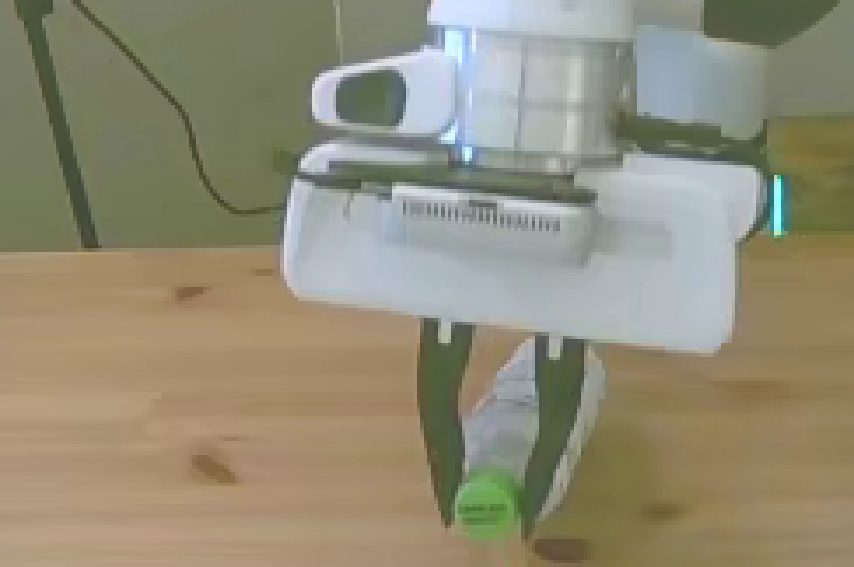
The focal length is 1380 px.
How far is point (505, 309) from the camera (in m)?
0.59
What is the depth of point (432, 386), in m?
0.61
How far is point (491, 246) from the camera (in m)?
0.58
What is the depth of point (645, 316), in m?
0.57
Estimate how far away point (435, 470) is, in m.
0.62
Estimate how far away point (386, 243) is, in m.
0.59
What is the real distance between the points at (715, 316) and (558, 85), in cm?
11.6
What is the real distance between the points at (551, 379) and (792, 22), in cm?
19.1
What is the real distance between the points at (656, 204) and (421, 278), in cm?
10.6
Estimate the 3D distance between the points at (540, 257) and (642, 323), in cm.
5.1
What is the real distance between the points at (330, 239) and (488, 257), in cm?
7.0
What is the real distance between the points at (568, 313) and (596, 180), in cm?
5.8
